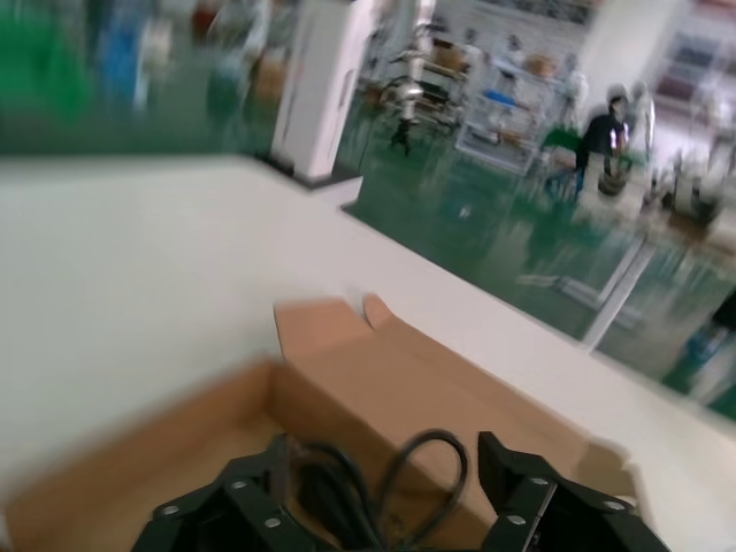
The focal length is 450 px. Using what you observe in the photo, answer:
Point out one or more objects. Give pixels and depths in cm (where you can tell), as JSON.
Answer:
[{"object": "box wall", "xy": [380, 381], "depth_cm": 38.9}, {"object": "cord", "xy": [426, 484]}]

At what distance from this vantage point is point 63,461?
21.7 centimetres

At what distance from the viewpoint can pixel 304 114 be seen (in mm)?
2194

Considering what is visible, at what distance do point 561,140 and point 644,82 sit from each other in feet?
4.617

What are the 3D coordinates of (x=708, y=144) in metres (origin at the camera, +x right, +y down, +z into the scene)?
(4.072, -1.611, 5.353)

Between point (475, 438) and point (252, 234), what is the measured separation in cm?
40.0

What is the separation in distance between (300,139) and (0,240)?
189.6 centimetres

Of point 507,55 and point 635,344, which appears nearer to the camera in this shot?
point 635,344

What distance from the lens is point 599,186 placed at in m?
1.644

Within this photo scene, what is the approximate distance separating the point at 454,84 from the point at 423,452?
6.868 m

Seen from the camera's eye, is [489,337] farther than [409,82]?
No

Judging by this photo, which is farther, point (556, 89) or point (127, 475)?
point (556, 89)

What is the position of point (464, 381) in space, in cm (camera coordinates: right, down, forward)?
(9.6, 10.5, 46.1)

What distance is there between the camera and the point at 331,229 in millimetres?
712

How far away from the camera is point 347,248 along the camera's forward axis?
2.189 ft

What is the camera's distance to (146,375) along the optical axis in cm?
35.3

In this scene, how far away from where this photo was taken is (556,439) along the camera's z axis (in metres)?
0.424

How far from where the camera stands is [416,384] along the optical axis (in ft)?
1.362
